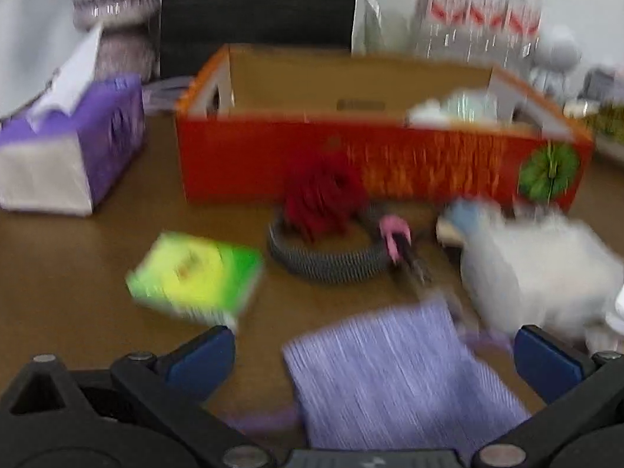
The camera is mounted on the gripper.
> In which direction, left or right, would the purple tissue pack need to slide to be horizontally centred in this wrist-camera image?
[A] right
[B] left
[A]
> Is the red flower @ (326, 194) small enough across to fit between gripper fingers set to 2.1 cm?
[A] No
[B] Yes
[A]
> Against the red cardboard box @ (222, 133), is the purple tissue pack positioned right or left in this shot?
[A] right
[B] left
[B]
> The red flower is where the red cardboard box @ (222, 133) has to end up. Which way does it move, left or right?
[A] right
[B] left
[A]
